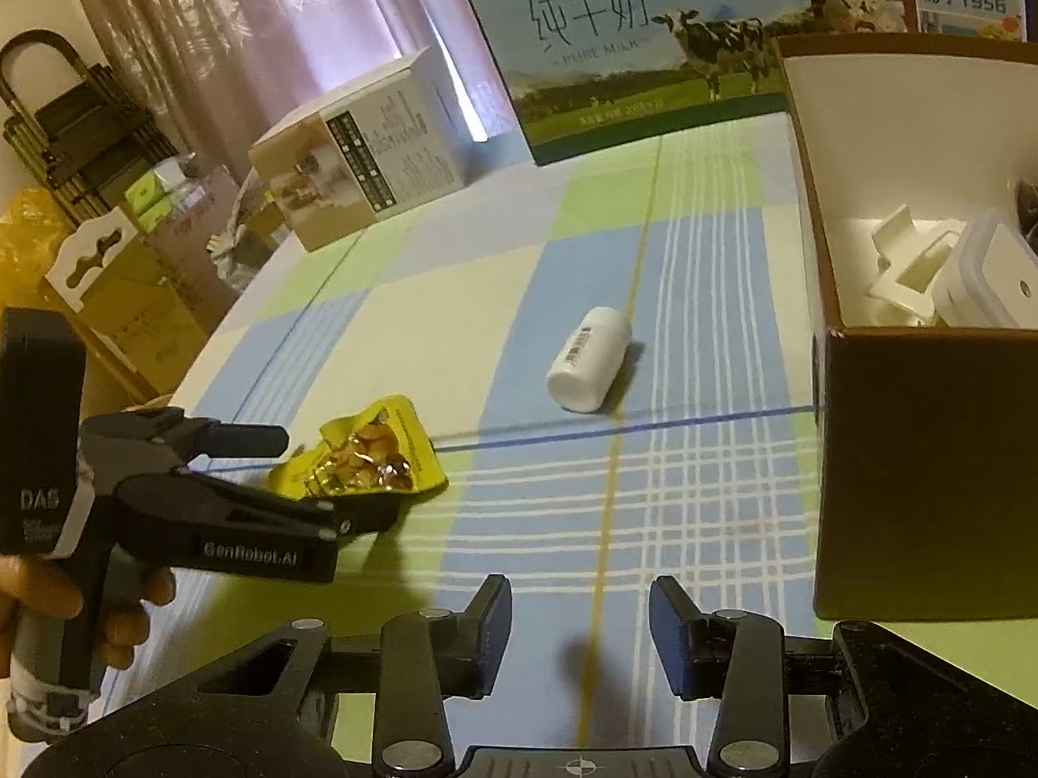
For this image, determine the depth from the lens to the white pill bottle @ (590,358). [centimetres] 25 centimetres
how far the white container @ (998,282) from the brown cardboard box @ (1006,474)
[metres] 0.12 metres
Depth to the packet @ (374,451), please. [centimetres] 27 centimetres
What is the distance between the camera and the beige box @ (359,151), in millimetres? 449 millimetres
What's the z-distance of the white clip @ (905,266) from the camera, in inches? 9 inches
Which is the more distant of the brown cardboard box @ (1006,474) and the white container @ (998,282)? the white container
